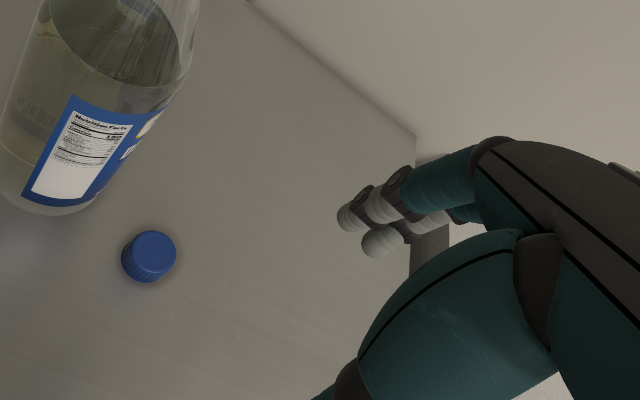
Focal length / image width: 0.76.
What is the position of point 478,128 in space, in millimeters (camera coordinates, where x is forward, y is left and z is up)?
(604, -196, 88)

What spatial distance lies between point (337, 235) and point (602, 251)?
0.394 metres

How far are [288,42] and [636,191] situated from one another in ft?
1.640

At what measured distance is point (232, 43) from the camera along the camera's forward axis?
47.7cm

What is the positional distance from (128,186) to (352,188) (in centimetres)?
23.0

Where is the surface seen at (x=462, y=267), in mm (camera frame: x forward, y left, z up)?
(77, -23, -11)

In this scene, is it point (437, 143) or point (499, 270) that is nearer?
point (499, 270)

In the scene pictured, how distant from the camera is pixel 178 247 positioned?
13.72 inches

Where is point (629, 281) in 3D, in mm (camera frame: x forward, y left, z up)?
(59, -38, -10)

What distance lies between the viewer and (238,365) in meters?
0.340

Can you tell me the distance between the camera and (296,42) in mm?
546

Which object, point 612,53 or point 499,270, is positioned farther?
point 612,53

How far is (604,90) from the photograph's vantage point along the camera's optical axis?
0.535 meters

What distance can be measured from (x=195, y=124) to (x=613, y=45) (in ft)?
1.378

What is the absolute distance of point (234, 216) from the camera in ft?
1.284

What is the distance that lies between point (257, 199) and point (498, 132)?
0.343 meters

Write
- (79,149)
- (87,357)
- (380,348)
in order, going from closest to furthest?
(380,348) < (79,149) < (87,357)

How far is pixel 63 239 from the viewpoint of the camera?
301mm

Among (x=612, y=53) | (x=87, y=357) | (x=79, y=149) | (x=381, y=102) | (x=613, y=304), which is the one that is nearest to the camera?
(x=613, y=304)

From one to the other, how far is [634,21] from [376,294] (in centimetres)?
36.2

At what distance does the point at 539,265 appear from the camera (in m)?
0.072

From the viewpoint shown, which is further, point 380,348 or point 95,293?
point 95,293

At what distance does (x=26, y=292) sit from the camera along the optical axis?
27.7cm
